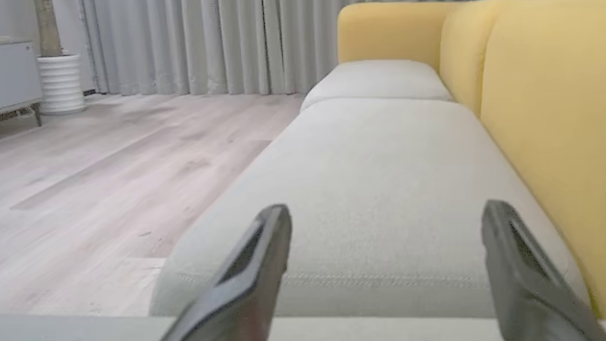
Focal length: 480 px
**Question:** Based on this photo, what's the distance between the point at (158, 116) and the point at (362, 329) in m? Number only.
**Answer:** 2.89

**Question:** Depth check: which is nearer the camera, the point at (362, 329) or the point at (437, 53)?
**Answer:** point at (362, 329)

**Question:** The point at (301, 137) is it farther from camera than the point at (331, 19)? (yes/no)
**Answer:** No.

**Question:** In this picture, how far from the camera is the point at (158, 116) in m? Number only.
**Answer:** 3.12

**Question:** Give me the depth of the point at (62, 201). I need it in m. Number only.
**Answer:** 1.81

**Question:** how far is the point at (62, 201) from the point at (592, 12) in real life
I need it in m. Number only.
**Answer:** 1.75

**Question:** Looking at this photo, what's the depth of the point at (592, 12) in m? Number only.
**Answer:** 0.68

